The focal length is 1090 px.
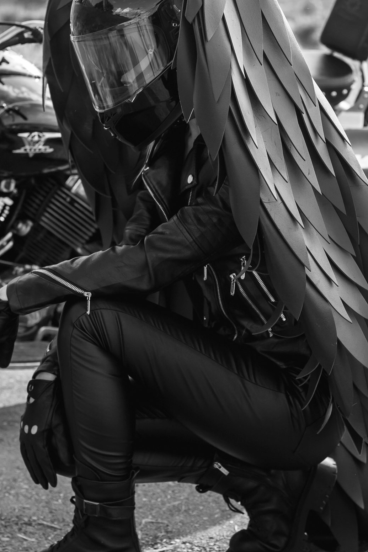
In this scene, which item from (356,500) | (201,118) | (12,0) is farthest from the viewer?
(12,0)

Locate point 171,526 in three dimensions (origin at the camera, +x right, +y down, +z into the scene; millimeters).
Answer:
(-33, 655, 2907)

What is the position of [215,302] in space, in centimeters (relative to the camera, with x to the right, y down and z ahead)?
(7, 6, 236)

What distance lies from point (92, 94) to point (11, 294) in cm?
48

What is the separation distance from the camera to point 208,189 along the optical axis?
218cm

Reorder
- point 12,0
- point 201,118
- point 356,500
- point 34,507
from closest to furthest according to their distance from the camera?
1. point 201,118
2. point 356,500
3. point 34,507
4. point 12,0

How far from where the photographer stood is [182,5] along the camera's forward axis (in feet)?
6.80

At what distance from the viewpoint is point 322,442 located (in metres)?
2.37

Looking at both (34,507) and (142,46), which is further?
(34,507)

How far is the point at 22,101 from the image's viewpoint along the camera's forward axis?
3.13 metres

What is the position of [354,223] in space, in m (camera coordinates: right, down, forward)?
(0.33, -0.10, 2.11)

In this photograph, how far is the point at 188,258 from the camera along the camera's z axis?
2.17m

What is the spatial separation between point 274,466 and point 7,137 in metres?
1.26

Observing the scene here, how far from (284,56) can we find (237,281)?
1.57 ft

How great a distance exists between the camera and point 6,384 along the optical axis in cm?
391

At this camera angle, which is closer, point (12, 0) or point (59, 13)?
point (59, 13)

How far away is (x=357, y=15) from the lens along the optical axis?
383cm

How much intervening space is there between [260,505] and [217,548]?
0.77ft

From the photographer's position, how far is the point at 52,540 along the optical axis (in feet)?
9.27

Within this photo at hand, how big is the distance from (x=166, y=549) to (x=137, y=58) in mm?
1255

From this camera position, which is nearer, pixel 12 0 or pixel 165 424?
pixel 165 424

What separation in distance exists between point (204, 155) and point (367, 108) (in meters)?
1.85

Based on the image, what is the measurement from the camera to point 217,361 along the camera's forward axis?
7.42 feet
